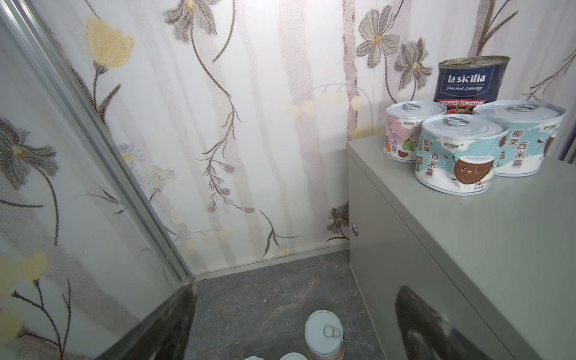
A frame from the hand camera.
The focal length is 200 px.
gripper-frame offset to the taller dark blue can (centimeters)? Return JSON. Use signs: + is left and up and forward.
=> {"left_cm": -23, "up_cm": 7, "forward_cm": 22}
